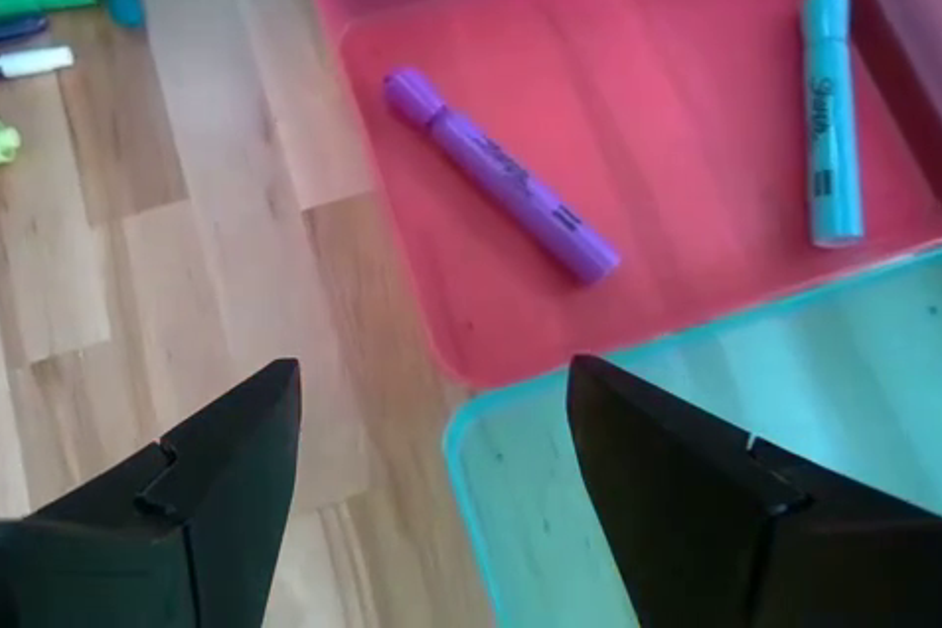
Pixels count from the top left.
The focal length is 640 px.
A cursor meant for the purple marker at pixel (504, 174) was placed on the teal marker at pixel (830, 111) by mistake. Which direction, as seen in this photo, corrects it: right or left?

left

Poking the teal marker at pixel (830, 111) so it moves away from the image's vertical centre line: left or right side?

left

